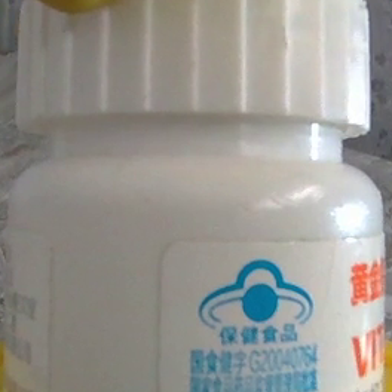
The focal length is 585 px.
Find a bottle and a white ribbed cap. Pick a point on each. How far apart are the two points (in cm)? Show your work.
Bottle: pixel (196, 281), depth ≈ 4.9 cm
White ribbed cap: pixel (196, 51), depth ≈ 5.2 cm
Difference in the image plane ≈ 2.0 cm
Depth difference = 5.2 - 4.9 = 0.3 cm
Distance = √(difference in the image plane² + depth difference²) = √(2.0² + 0.3²) = 2.0 cm
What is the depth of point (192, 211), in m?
0.05
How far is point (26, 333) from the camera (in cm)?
5.5
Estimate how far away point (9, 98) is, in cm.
57.2
